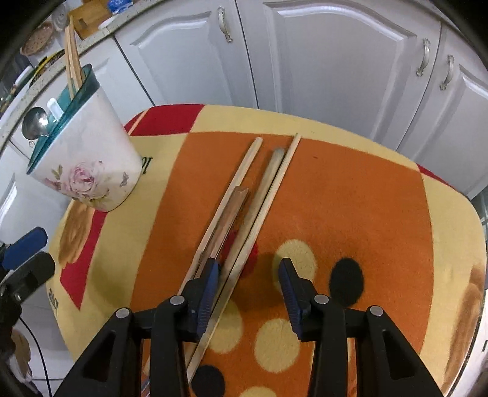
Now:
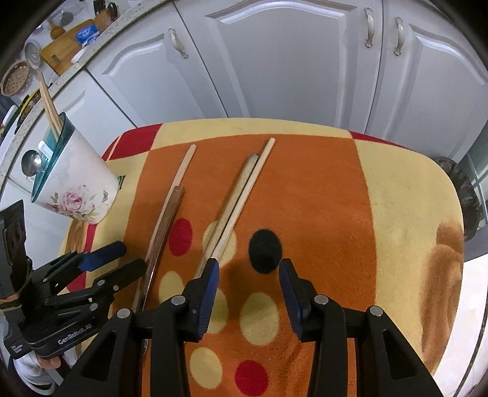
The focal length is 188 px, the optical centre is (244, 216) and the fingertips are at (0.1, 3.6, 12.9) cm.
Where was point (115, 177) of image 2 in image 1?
[139, 157]
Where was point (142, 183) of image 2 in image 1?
[177, 172]
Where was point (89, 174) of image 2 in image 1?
[108, 147]
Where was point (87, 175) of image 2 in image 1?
[106, 148]
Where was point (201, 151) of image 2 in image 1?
[266, 147]
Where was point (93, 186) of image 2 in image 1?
[112, 164]
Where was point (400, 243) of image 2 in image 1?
[448, 281]
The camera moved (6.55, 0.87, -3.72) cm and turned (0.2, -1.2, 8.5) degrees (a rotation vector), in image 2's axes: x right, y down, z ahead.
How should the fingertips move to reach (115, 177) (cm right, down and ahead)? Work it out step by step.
Match in image 1: (139, 157)
Lens distortion: too large to triangulate
Depth ≈ 23.3 cm
Right of the camera ≈ -19.7 cm
Down from the camera ≈ -6.0 cm
From the fingertips = (right, down, depth) − fingertips = (-19.7, -6.0, 23.3) − (0.1, 3.6, 12.9) = (-19.8, -9.6, 10.4) cm
Is that point where the fingertips would close? no
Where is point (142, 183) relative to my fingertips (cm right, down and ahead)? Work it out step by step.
Match in image 1: (177, 172)
Lens distortion: too large to triangulate
Depth ≈ 21.8 cm
Right of the camera ≈ -13.4 cm
Down from the camera ≈ -4.2 cm
From the fingertips = (right, down, depth) − fingertips = (-13.4, -4.2, 21.8) − (0.1, 3.6, 12.9) = (-13.5, -7.8, 8.9) cm
Is that point where the fingertips would close? no
